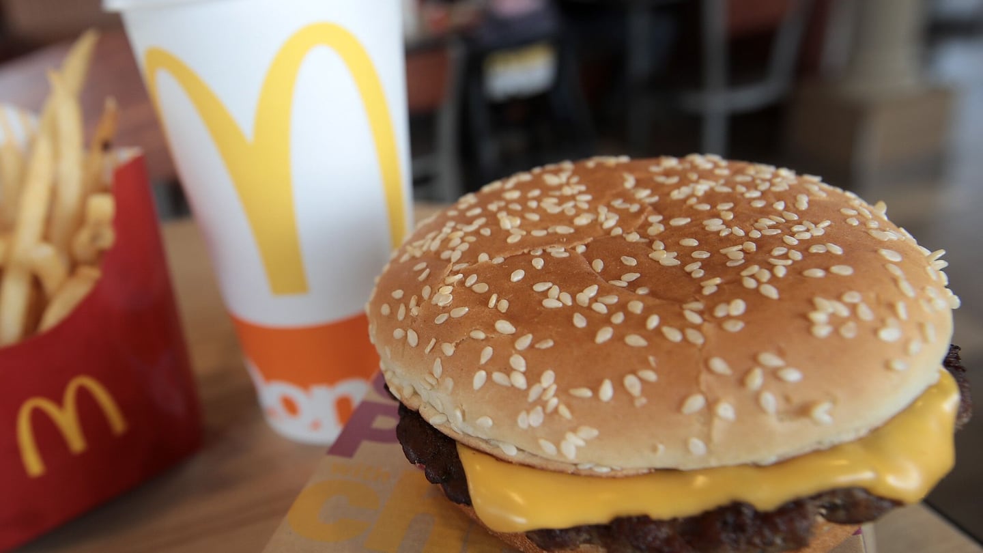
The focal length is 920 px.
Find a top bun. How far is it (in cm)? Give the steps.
Position in the image: (661, 318)
Opposite edges: (372, 323), (956, 303)
Size in pixels = √((956 - 372)² + (323 - 303)²) = 584 px
Physical size ≈ 10.4 cm
Distance = focal length · physical size / size in pixels = 920 · 10.4 / 584 = 16.4 cm
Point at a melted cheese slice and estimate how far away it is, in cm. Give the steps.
Position in the image: (708, 489)
Opposite edges: (477, 508), (953, 446)
Size in pixels = √((953 - 477)² + (508 - 446)²) = 480 px
Physical size ≈ 8.2 cm
Distance = focal length · physical size / size in pixels = 920 · 8.2 / 480 = 15.7 cm
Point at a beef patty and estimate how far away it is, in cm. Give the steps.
Position in the image: (676, 530)
Opposite edges: (428, 479), (891, 506)
Size in pixels = √((891 - 428)² + (506 - 479)²) = 464 px
Physical size ≈ 8.0 cm
Distance = focal length · physical size / size in pixels = 920 · 8.0 / 464 = 15.9 cm
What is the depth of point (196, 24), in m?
0.193
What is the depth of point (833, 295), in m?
0.158
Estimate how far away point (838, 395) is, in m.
0.151
